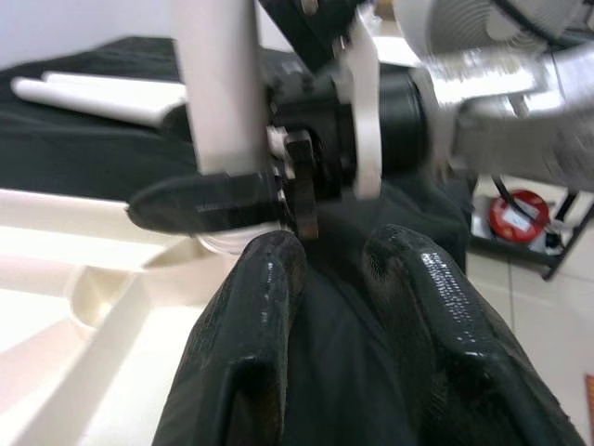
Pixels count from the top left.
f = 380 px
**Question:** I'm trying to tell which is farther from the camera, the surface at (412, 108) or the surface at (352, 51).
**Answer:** It would be the surface at (412, 108).

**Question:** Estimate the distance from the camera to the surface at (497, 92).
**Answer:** Around 161 millimeters.

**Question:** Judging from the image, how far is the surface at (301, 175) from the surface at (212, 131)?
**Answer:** Best guess: 52 millimeters.

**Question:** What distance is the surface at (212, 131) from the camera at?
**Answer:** Approximately 182 millimeters.

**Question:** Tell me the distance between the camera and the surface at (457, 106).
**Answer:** It's roughly 164 millimeters from the lens.

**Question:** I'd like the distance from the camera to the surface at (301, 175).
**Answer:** Estimated at 165 millimeters.

